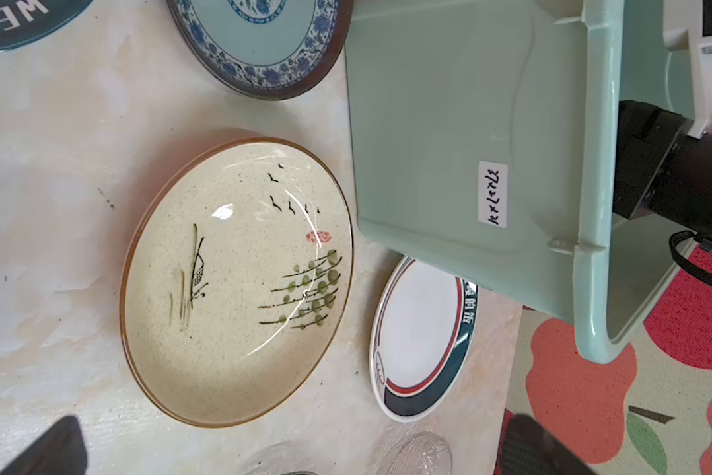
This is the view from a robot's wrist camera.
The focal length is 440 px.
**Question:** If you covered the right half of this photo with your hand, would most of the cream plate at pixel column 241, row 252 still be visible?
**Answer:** Yes.

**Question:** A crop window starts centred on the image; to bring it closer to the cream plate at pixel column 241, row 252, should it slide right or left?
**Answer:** Left.

